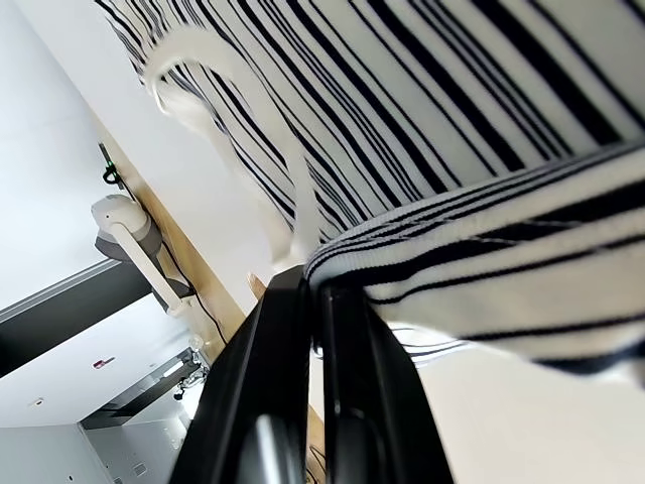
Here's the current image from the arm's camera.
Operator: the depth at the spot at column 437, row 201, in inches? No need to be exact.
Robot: I'd say 3 inches.
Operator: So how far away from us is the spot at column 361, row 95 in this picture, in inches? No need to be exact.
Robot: 4 inches.
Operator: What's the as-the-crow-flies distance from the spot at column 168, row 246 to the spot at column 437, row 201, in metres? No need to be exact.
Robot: Close to 0.65 metres.
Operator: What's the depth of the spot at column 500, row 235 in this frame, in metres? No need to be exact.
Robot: The depth is 0.07 metres.
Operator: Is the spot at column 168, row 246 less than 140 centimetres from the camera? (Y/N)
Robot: Y
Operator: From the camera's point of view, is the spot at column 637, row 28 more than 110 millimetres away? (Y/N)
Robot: N
